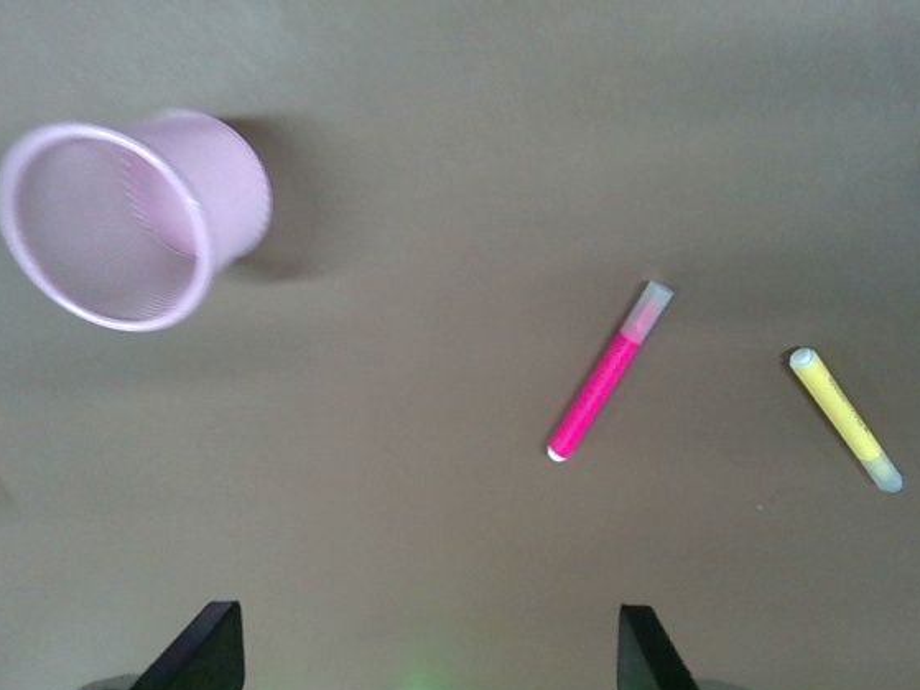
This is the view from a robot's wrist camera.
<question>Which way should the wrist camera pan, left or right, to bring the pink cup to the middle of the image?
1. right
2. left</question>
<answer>2</answer>
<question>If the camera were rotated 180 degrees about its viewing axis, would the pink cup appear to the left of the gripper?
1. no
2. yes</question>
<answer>1</answer>
